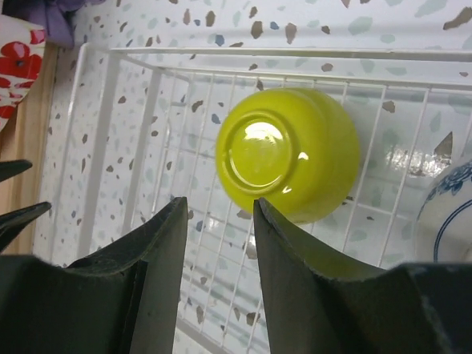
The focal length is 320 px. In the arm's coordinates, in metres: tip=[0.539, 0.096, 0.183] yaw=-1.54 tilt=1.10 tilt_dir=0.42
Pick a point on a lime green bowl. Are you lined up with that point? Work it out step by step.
Lime green bowl: at (288, 147)
Going straight down, the gripper lands at: (283, 202)
Offset right in the image ≈ 0.007 m
Offset up in the image ≈ 0.034 m
Image right, in the arm's axes = (cos(yaw), sin(yaw)) = (cos(-1.54), sin(-1.54)) = (0.031, -1.000)
Image up, in the arm's axes = (-sin(yaw), cos(yaw)) = (1.000, 0.031)
Move = offset right × image right + offset up × image up = 0.007 × (0.031, -1.000) + 0.034 × (1.000, 0.031) = (0.034, -0.006) m
Goal = tip + move = (0.539, 0.096) + (0.034, -0.006) = (0.573, 0.090) m
Distance to move = √(0.034² + (-0.006)²) = 0.035 m
Lined up (within 0.02 m)? 0.035 ≥ 0.02, so no
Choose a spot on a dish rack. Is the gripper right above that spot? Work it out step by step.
Dish rack: at (164, 111)
Going straight down, the gripper lands at: (283, 202)
Offset right in the image ≈ -0.216 m
Offset up in the image ≈ 0.114 m
Image right, in the arm's axes = (cos(yaw), sin(yaw)) = (cos(-1.54), sin(-1.54)) = (0.031, -1.000)
Image up, in the arm's axes = (-sin(yaw), cos(yaw)) = (1.000, 0.031)
Move = offset right × image right + offset up × image up = -0.216 × (0.031, -1.000) + 0.114 × (1.000, 0.031) = (0.107, 0.220) m
Goal = tip + move = (0.539, 0.096) + (0.107, 0.220) = (0.646, 0.316) m
Distance to move = √(0.107² + 0.220²) = 0.245 m
Lined up (within 0.02 m)? 0.245 ≥ 0.02, so no
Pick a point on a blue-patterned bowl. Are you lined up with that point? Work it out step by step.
Blue-patterned bowl: at (444, 219)
Going straight down, the gripper lands at: (283, 202)
Offset right in the image ≈ 0.086 m
Offset up in the image ≈ -0.008 m
Image right, in the arm's axes = (cos(yaw), sin(yaw)) = (cos(-1.54), sin(-1.54)) = (0.031, -1.000)
Image up, in the arm's axes = (-sin(yaw), cos(yaw)) = (1.000, 0.031)
Move = offset right × image right + offset up × image up = 0.086 × (0.031, -1.000) + (-0.008) × (1.000, 0.031) = (-0.005, -0.086) m
Goal = tip + move = (0.539, 0.096) + (-0.005, -0.086) = (0.534, 0.010) m
Distance to move = √((-0.005)² + (-0.086)²) = 0.086 m
Lined up (within 0.02 m)? 0.086 ≥ 0.02, so no
